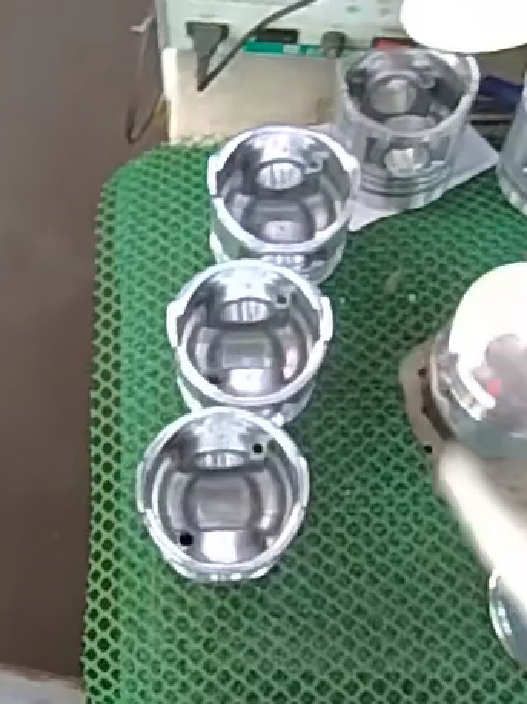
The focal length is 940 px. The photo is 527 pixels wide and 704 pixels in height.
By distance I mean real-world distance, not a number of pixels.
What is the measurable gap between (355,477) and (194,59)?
1.067 feet

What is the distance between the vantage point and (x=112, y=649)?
565 millimetres

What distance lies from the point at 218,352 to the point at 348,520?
5.10 inches

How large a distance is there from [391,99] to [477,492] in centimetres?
33.7

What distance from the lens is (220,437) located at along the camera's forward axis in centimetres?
53.9

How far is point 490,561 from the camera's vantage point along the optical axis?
0.418m

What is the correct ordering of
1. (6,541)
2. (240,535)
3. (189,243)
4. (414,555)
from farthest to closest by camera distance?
(6,541), (189,243), (414,555), (240,535)

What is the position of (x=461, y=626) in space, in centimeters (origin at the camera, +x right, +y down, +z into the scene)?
(11.5, 15.9, 57.5)

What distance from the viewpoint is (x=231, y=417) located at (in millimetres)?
532

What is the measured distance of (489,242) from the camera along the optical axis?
650 mm

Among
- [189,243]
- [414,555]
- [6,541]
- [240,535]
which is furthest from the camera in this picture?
[6,541]

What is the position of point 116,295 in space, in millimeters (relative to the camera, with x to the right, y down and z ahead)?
(-100, -38, 633)

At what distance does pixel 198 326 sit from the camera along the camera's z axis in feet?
1.929

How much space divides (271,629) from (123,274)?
0.246m

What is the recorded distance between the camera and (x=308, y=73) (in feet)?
2.353

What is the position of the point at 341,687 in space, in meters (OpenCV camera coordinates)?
(0.044, 0.191, 0.561)

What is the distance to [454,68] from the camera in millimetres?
633

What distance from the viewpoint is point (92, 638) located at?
0.567m

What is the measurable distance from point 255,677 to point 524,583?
0.679 ft

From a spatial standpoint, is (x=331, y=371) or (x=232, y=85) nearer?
(x=331, y=371)

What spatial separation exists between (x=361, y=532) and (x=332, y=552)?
0.071 feet

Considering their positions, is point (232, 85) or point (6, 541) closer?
point (232, 85)

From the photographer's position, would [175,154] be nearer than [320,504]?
No
